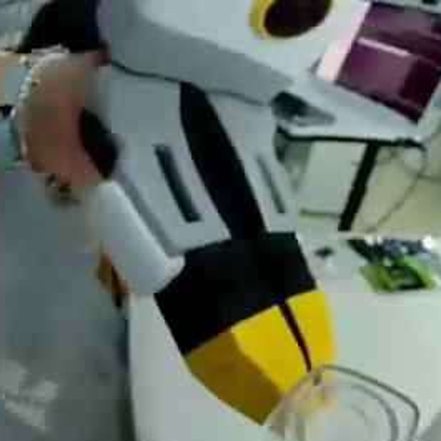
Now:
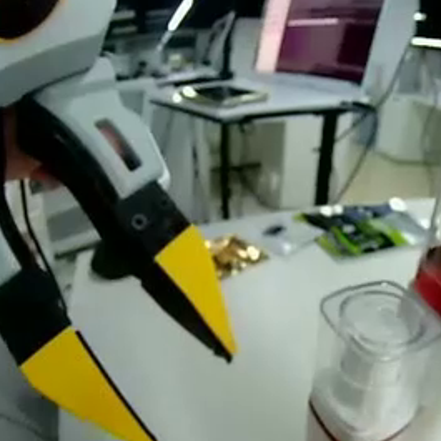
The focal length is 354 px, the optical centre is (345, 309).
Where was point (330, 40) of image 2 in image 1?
[396, 71]
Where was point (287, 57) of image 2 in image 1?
[349, 73]
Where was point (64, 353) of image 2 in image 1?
moved
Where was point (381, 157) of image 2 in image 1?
[400, 165]
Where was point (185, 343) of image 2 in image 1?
hidden
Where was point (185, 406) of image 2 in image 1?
hidden
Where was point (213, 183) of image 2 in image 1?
hidden
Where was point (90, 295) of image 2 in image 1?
hidden
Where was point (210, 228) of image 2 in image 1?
hidden
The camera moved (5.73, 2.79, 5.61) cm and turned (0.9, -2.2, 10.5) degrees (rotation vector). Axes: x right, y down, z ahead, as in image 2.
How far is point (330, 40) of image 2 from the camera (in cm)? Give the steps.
Match in image 1: (396, 71)
Lens distortion: too large to triangulate
Depth by eye: about 47.7 cm
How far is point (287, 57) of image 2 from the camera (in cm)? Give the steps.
Match in image 1: (349, 73)
Lens distortion: too large to triangulate
Depth by eye: about 55.8 cm
